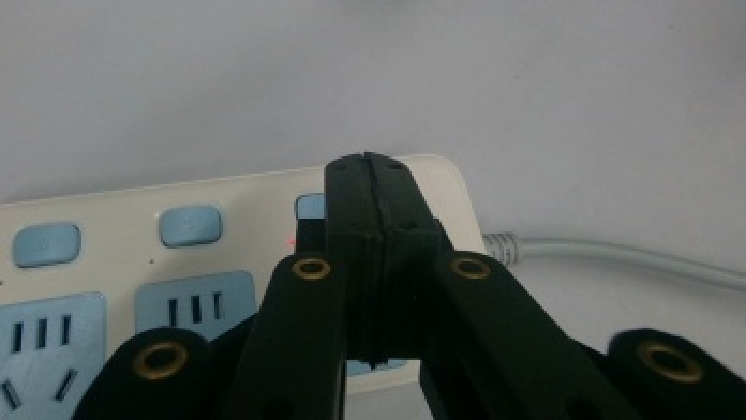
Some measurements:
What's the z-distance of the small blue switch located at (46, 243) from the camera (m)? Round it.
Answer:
Approximately 0.14 m
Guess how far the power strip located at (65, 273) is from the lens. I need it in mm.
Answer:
Approximately 135 mm
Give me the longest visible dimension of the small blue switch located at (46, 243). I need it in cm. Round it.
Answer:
Approximately 2 cm
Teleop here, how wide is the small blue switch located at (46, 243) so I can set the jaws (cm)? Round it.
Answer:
Approximately 1 cm
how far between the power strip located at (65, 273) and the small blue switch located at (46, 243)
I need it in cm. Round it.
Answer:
Approximately 1 cm
